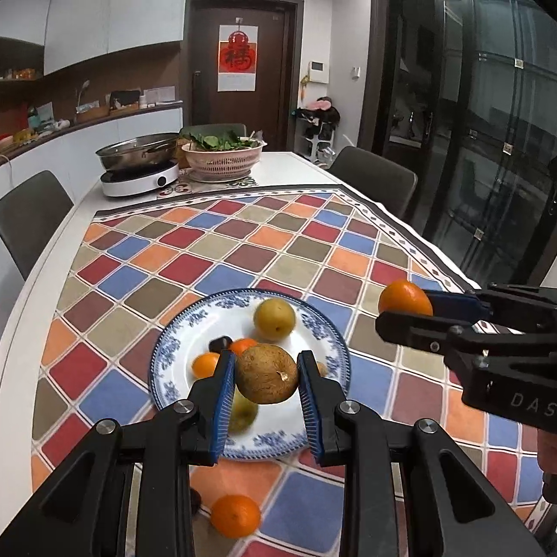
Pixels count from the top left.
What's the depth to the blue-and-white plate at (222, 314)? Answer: about 32.9 cm
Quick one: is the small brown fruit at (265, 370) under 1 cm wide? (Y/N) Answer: N
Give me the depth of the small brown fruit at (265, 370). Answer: about 10.5 cm
